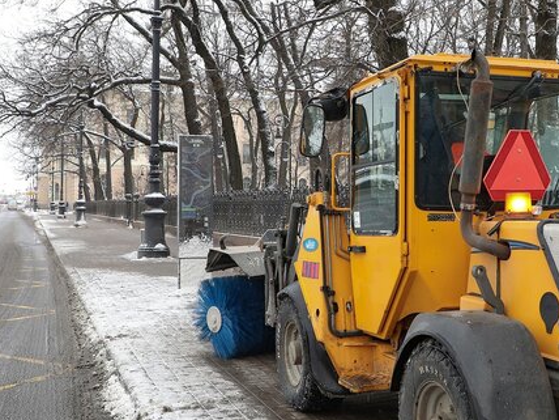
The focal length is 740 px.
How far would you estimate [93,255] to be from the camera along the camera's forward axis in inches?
824

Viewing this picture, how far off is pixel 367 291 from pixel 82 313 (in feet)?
24.4

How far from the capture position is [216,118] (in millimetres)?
36481

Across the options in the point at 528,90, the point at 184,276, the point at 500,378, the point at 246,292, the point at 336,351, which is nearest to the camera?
the point at 500,378

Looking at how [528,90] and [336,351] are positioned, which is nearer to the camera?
[528,90]

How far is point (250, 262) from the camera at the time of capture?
297 inches

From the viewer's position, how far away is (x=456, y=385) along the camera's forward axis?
3482 mm

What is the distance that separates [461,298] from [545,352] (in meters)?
0.71

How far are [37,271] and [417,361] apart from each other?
15.7 meters

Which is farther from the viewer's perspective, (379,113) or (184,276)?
(184,276)

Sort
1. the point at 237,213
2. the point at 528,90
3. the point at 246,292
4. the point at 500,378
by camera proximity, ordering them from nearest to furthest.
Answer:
1. the point at 500,378
2. the point at 528,90
3. the point at 246,292
4. the point at 237,213

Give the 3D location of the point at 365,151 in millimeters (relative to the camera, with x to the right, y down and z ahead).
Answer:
(574, -393, 4900)

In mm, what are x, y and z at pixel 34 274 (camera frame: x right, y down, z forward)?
(-5496, 1446, 17519)

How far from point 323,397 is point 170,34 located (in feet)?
84.3

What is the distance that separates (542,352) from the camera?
349 cm

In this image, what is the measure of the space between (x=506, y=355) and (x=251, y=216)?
44.3 feet

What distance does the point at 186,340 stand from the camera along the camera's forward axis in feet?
28.4

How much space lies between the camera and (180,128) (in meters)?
53.0

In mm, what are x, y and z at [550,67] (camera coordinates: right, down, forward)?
(1660, -875, 4371)

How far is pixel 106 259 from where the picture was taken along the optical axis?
19606mm

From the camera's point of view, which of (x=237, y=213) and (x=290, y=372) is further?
(x=237, y=213)

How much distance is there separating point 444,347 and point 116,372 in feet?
14.8

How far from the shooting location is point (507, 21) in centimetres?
1445
